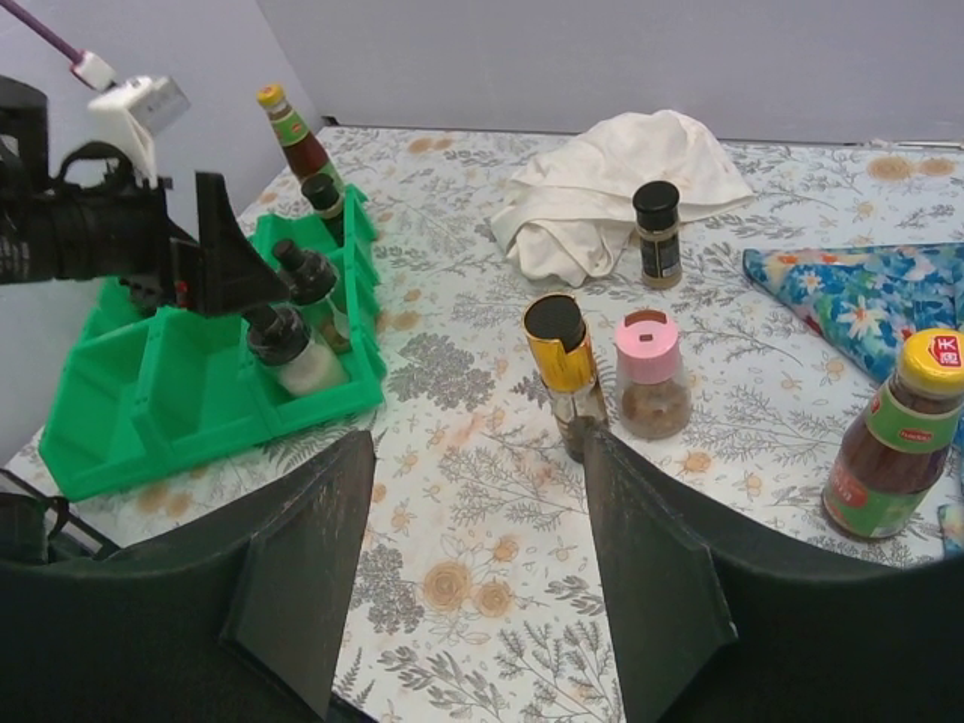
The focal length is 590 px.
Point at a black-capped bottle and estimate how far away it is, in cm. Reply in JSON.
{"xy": [309, 274], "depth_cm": 58.2}
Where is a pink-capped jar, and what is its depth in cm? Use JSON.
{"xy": [654, 384], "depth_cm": 45.1}
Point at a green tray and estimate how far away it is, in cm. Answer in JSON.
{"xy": [161, 395], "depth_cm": 61.7}
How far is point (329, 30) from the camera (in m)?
0.895
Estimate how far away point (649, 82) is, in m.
0.727
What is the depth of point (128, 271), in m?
0.408
